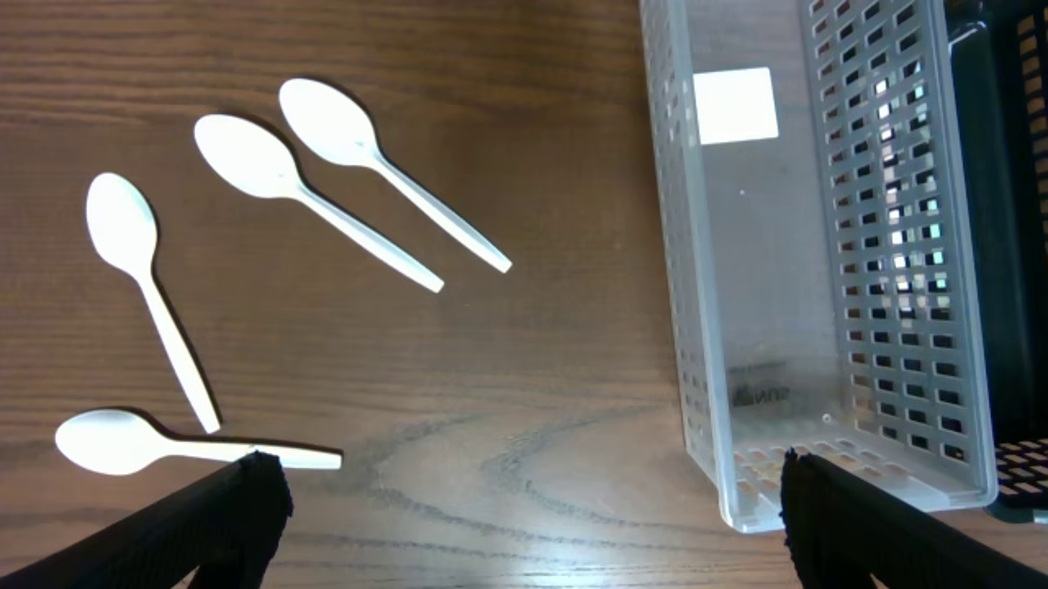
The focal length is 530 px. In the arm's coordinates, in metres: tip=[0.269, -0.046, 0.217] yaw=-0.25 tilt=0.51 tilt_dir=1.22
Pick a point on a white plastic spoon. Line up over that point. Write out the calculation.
White plastic spoon: pixel (246, 152)
Spot straight below the gripper: (505, 369)
Gap right in the picture ≈ -0.157 m
Gap up in the picture ≈ 0.128 m
Picture right, in the arm's axes = (cos(yaw), sin(yaw)) = (cos(-0.25), sin(-0.25)) = (0.969, -0.247)
Picture up, in the arm's axes = (-sin(yaw), cos(yaw)) = (0.247, 0.969)
Move = gap right * picture right + gap up * picture up = -0.157 * (0.969, -0.247) + 0.128 * (0.247, 0.969) = (-0.121, 0.163) m
New position = tip + move = (0.269, -0.046) + (-0.121, 0.163) = (0.148, 0.117) m
Length of the move = sqrt((-0.121)^2 + 0.163^2) = 0.203 m
Lined up before moving (within 0.02 m)? 0.203 >= 0.02, so no
